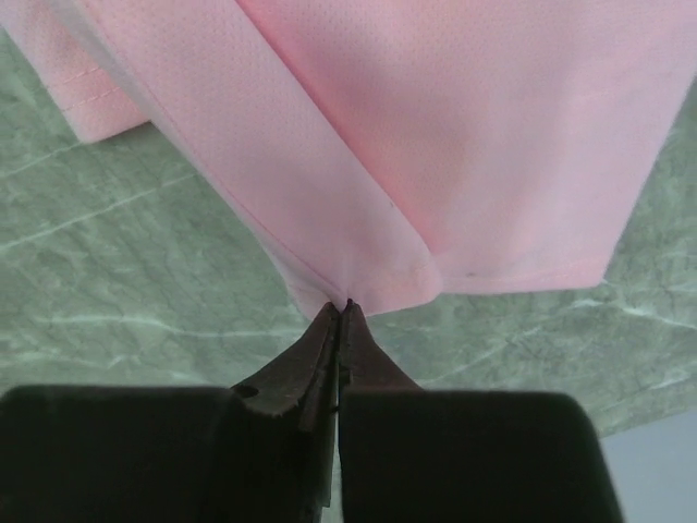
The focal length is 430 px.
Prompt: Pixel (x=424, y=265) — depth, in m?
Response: 0.167 metres

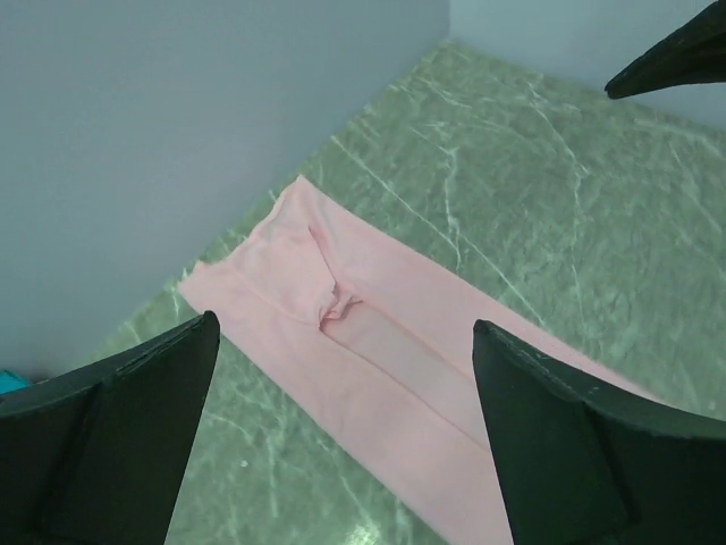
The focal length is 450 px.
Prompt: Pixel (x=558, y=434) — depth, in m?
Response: 0.084 metres

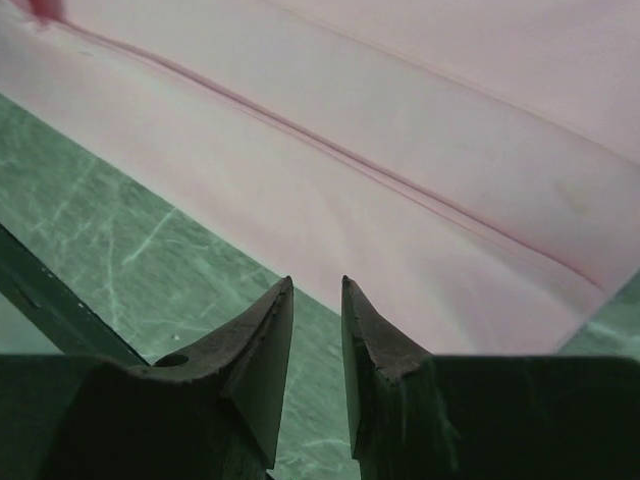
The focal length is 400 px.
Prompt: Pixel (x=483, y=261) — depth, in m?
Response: 0.199 metres

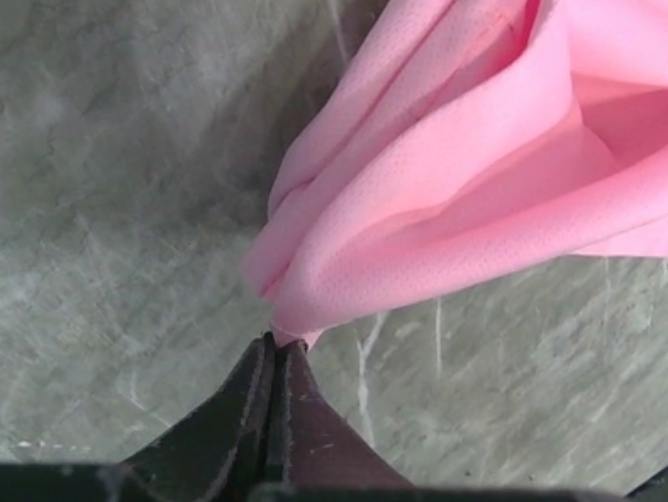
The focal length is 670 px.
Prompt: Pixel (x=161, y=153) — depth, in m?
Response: 0.154 metres

